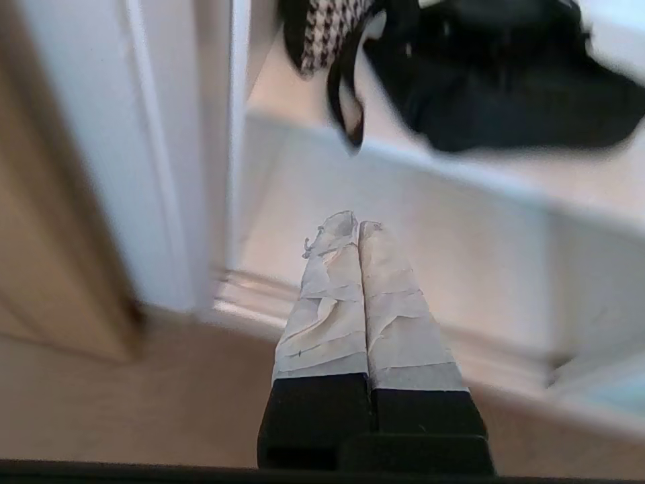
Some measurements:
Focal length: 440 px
1. what is distance of the soft black fabric bag at (519, 87) to the camera
[millimeters] Digits only.
473
2. The soft black fabric bag at (519, 87) is how far from pixel (195, 111) in millimeters? Digits only.
339
3. Check whether pixel (97, 44) lies at a greater depth than pixel (449, 320).
no
4. which one is more distant pixel (140, 435) or pixel (410, 68)
pixel (140, 435)
5. What's the z-distance of pixel (195, 111) from the camera in millimeters? Digits only.
413
6. What is the depth value of pixel (246, 437) in millimeters? Digits only.
831
7. What's the distance to pixel (150, 206) from the camera position in millimeters? Digits only.
536
